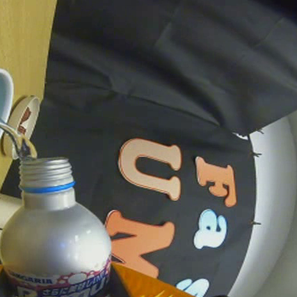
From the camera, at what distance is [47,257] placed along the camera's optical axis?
8.3cm

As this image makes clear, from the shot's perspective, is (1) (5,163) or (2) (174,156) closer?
(1) (5,163)

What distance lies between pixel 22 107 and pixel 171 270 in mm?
777

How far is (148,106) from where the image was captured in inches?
36.74

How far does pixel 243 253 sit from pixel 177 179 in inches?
21.09

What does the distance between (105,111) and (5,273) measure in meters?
0.816

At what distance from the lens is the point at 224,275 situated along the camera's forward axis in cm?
83.3

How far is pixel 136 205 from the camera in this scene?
0.775 m

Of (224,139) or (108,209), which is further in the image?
(224,139)

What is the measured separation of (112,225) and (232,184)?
22.96 inches

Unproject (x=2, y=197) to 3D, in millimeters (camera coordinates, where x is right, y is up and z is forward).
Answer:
(-303, -116, 398)

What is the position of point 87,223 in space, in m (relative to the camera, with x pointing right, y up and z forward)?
(-0.029, -0.042, 0.104)

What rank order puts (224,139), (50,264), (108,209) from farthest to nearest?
(224,139) → (108,209) → (50,264)

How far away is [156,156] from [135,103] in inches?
10.09

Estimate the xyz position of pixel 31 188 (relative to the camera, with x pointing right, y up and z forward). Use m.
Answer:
(-0.053, -0.021, 0.093)

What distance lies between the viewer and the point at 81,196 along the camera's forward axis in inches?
28.18

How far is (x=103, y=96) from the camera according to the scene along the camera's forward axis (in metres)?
0.870

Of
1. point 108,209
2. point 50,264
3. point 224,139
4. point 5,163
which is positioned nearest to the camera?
point 50,264

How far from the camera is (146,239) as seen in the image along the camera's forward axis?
2.429 feet

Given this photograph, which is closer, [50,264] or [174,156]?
[50,264]

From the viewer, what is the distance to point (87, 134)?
805 millimetres

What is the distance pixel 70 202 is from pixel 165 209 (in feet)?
2.448

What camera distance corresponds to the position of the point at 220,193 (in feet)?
3.074
